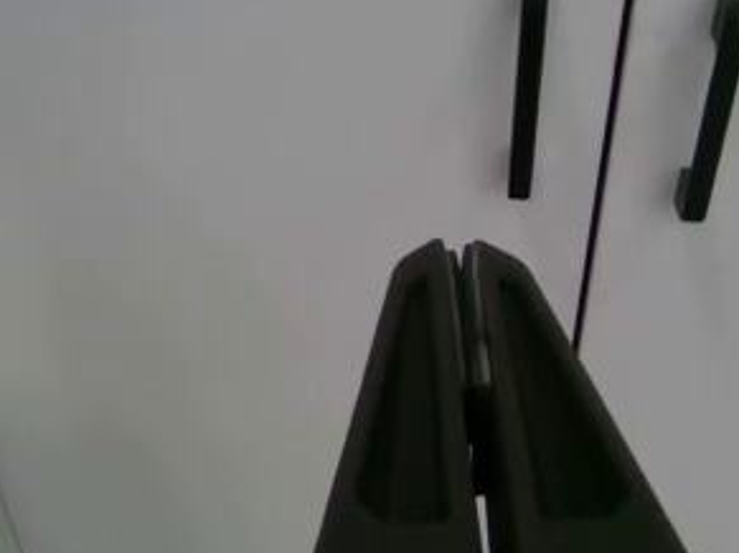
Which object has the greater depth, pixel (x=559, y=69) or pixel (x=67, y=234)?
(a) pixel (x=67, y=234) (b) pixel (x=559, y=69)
a

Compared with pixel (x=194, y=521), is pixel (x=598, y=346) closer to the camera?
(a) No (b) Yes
b

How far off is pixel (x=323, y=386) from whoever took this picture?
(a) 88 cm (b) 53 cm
b

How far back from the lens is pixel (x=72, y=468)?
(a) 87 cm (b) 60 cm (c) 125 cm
b

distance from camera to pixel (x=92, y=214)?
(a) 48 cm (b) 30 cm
a

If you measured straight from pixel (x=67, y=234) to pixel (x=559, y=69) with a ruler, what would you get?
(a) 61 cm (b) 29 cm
b

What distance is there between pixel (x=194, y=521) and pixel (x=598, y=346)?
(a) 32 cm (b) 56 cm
a

